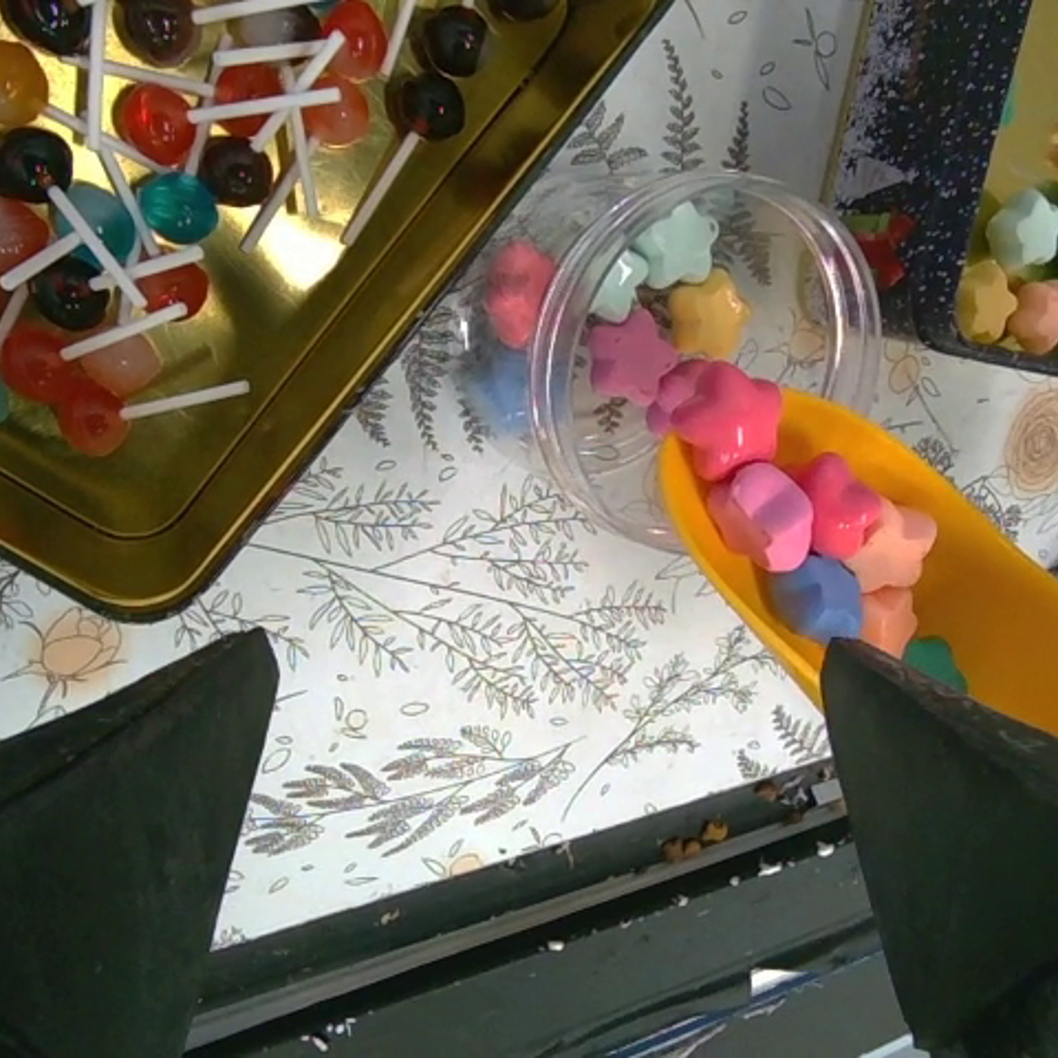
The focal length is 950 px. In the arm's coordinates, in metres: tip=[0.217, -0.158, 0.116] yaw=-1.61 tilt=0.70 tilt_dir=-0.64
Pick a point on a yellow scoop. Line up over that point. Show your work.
Yellow scoop: at (1039, 662)
Where the gripper would land: (363, 492)
Error right in the image ≈ 0.129 m
Error up in the image ≈ -0.030 m
Image right, in the arm's axes = (cos(yaw), sin(yaw)) = (cos(-1.61), sin(-1.61)) = (-0.039, -0.999)
Image up, in the arm's axes = (-sin(yaw), cos(yaw)) = (0.999, -0.039)
Move = error right × image right + error up × image up = 0.129 × (-0.039, -0.999) + (-0.030) × (0.999, -0.039) = (-0.035, -0.128) m
Target = tip + move = (0.217, -0.158) + (-0.035, -0.128) = (0.182, -0.286) m
Length of the move = √((-0.035)² + (-0.128)²) = 0.133 m
Already lined up (within 0.02 m)? 0.133 ≥ 0.02, so no
